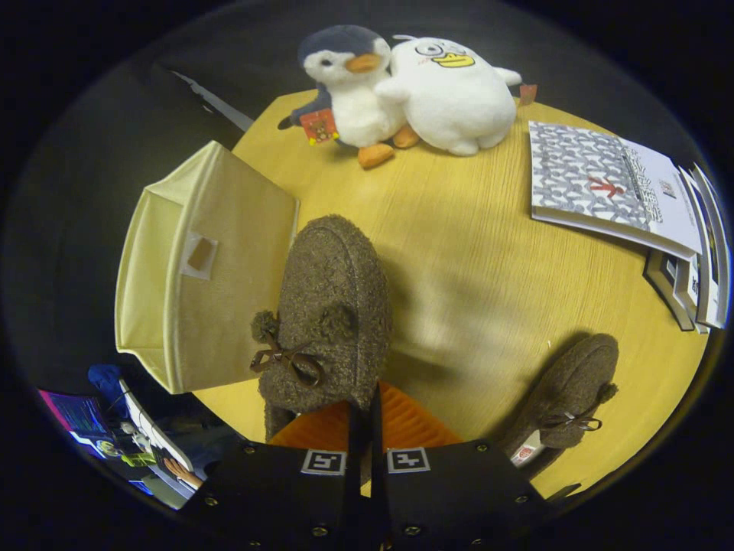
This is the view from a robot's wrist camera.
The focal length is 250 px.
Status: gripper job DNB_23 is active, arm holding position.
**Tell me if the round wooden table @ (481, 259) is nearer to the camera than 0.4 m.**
Yes

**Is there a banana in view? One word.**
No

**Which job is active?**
DNB_23

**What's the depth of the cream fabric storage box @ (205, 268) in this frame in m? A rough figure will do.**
0.19

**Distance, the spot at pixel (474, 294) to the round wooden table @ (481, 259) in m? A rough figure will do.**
0.04

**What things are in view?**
Plush toys, fuzzy brown slippers, books, cream fabric box, wooden table

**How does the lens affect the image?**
Fisheye distortion with dark corners

